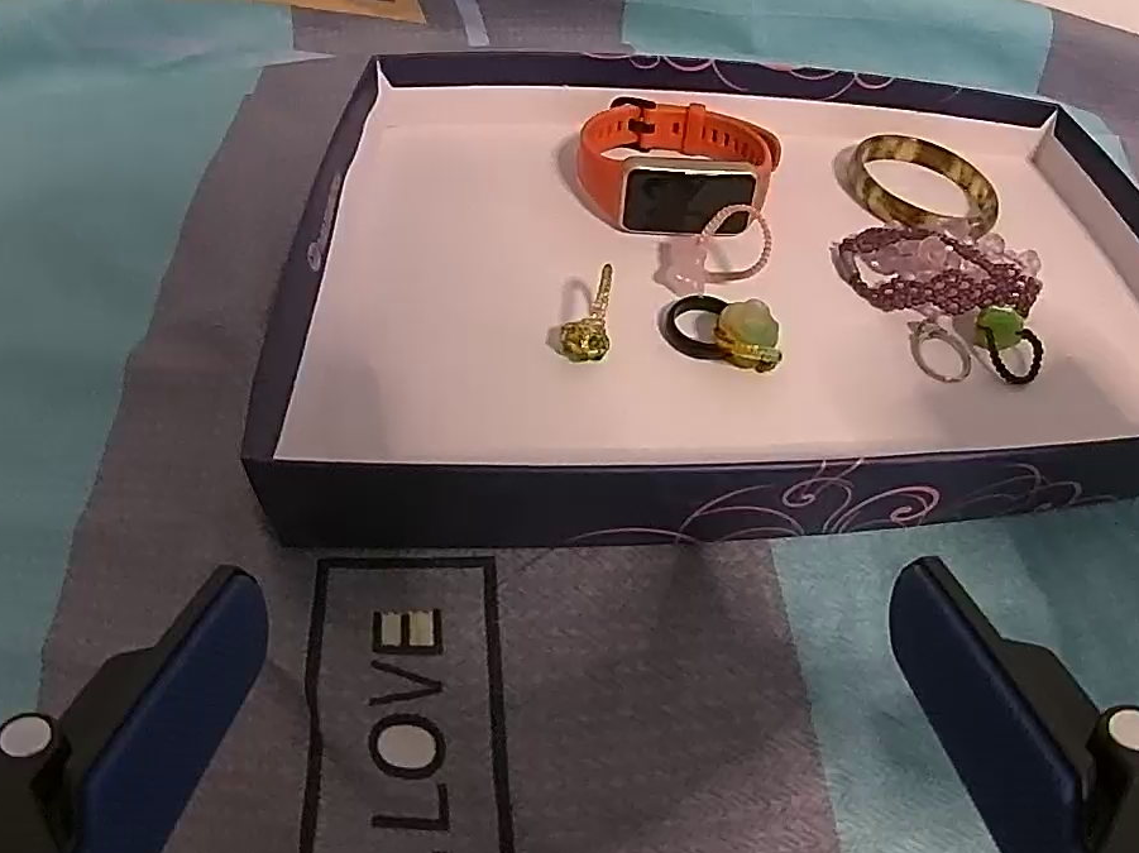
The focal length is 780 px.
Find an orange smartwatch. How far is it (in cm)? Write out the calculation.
Location: (678, 166)
Edge pixels: (573, 158), (770, 180)
Size in the image = √((770 - 573)² + (180 - 158)²) = 198 px
Physical size ≈ 6.3 cm
Depth = focal length × physical size / size in the image = 780 × 6.3 / 198 = 24.8 cm
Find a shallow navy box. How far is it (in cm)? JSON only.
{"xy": [770, 488], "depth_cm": 15.4}
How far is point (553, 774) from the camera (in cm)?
13.3
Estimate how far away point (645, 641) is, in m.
0.15
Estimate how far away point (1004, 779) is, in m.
0.07
